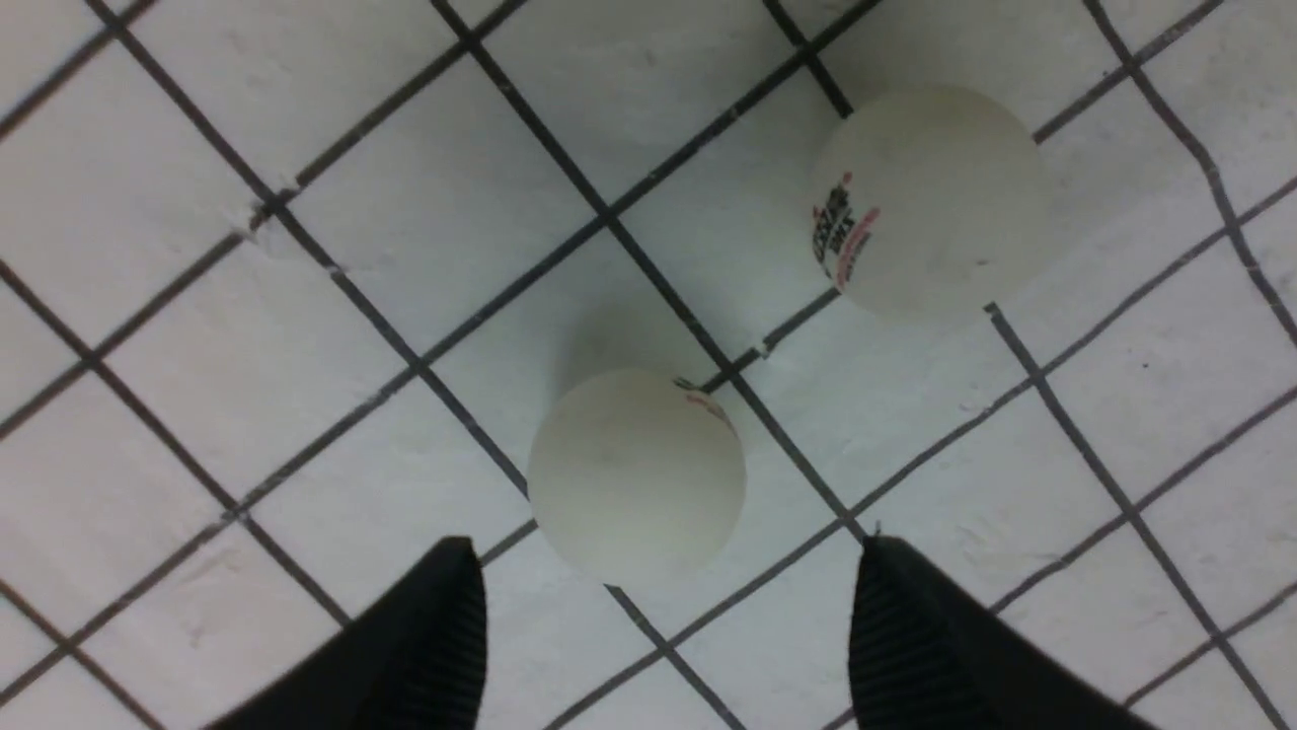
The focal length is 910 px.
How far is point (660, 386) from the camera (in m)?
0.155
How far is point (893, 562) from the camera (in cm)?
10.5
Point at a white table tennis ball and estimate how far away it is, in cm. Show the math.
Location: (636, 475)
Endpoints: (536, 438), (736, 522)
Size in pixels = sqrt((736 - 536)**2 + (522 - 438)**2) = 217 px
Physical size ~ 3.8 cm
Distance from the camera = focal length * physical size / size in pixels = 910 * 3.8 / 217 = 15.9 cm
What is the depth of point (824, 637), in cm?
19.6
